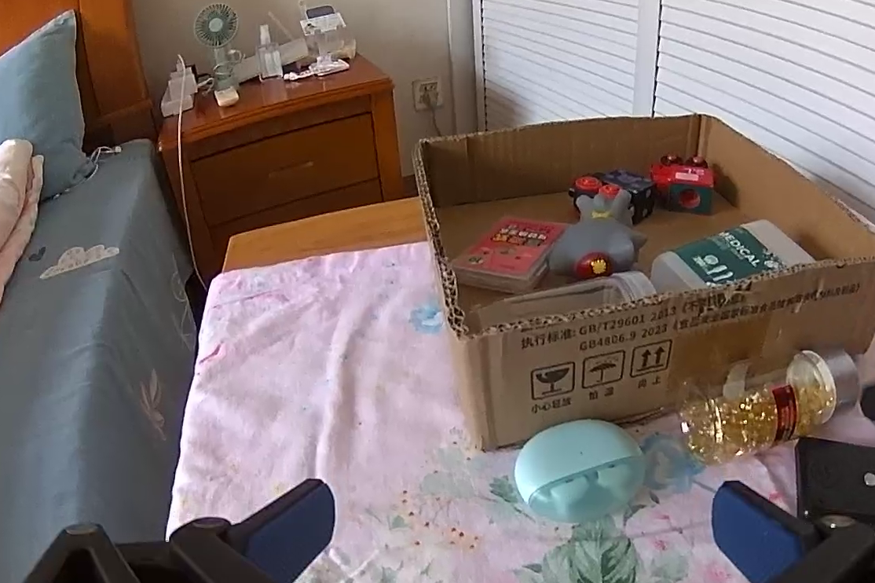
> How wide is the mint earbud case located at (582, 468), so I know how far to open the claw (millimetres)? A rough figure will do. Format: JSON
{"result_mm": 54}
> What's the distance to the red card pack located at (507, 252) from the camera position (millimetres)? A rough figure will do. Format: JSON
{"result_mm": 322}
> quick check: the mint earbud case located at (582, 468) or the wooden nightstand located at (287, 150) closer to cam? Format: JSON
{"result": "mint earbud case"}
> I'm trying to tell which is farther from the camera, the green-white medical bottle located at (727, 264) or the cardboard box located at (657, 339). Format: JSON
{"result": "green-white medical bottle"}
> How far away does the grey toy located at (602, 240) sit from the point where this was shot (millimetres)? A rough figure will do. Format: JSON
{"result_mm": 282}
